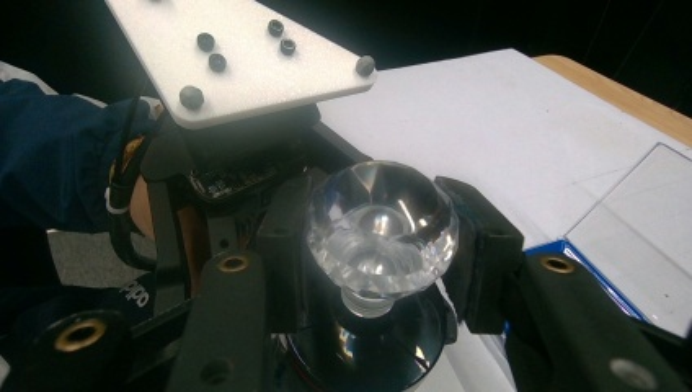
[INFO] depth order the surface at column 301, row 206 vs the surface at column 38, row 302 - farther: The surface at column 38, row 302
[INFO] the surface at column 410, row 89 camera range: 44.7 cm
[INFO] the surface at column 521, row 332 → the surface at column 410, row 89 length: 41.4 cm
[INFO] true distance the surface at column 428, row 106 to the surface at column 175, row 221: 34.9 cm
